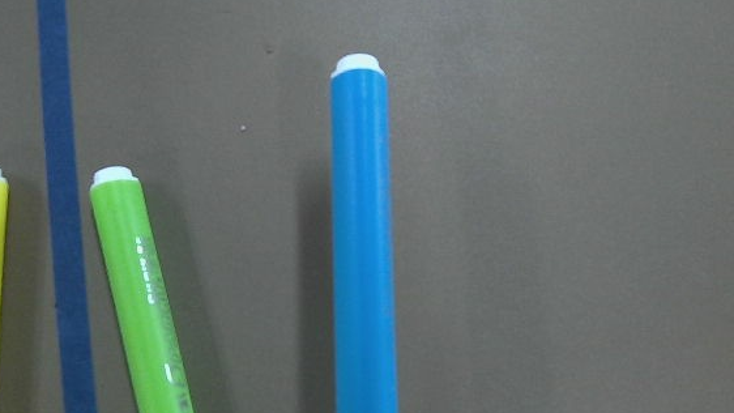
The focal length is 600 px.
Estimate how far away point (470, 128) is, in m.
0.202
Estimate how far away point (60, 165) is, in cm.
19.8
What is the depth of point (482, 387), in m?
0.186
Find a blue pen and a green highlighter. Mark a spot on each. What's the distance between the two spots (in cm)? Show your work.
Blue pen: at (365, 281), depth ≈ 14.4 cm
Green highlighter: at (149, 333), depth ≈ 17.5 cm
Difference across the image ≈ 6.3 cm
Depth difference = 17.5 − 14.4 = 3.1 cm
Distance = √(difference across the image² + depth difference²) = √(6.3² + 3.1²) = 7.0 cm
